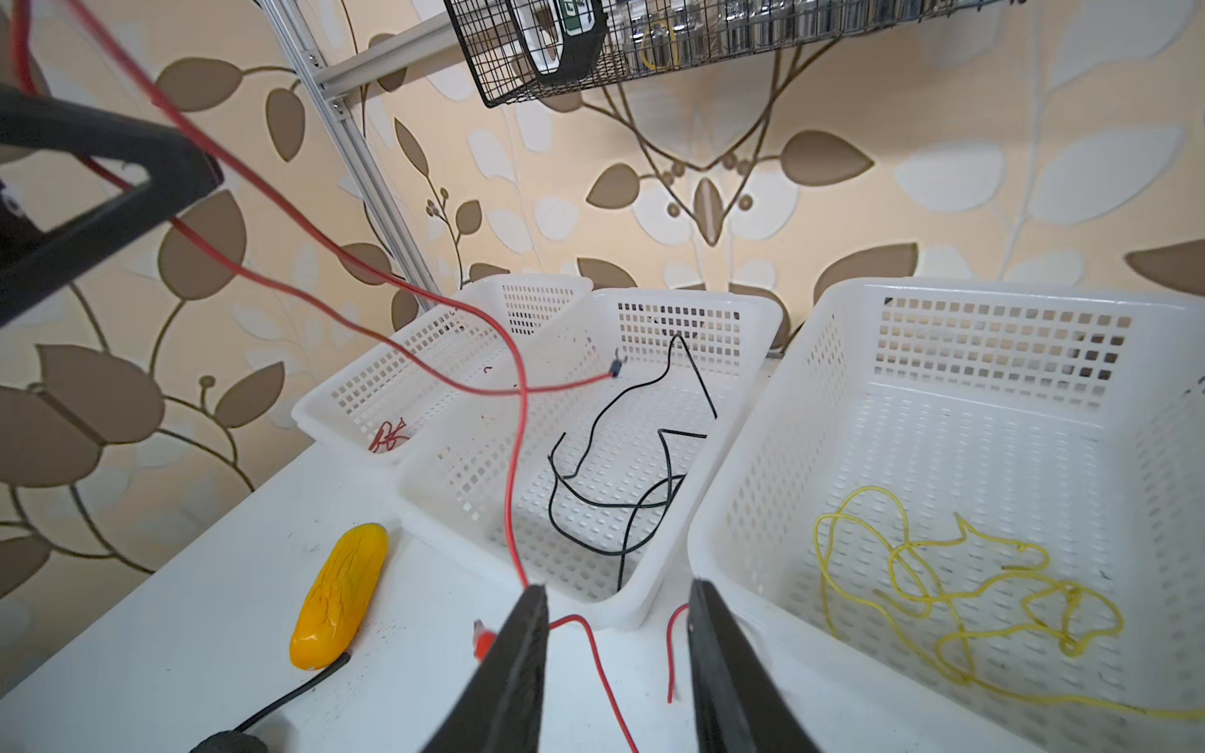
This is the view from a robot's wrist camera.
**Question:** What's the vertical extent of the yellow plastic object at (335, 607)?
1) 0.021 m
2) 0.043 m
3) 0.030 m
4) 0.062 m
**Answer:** 2)

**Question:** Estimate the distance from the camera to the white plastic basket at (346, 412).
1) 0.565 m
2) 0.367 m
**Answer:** 1)

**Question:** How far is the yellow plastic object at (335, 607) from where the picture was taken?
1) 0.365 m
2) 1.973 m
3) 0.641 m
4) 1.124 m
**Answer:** 1)

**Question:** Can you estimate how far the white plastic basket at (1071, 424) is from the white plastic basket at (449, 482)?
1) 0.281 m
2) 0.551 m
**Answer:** 2)

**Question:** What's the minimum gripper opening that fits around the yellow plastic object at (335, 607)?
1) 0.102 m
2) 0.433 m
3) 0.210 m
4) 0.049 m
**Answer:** 4)

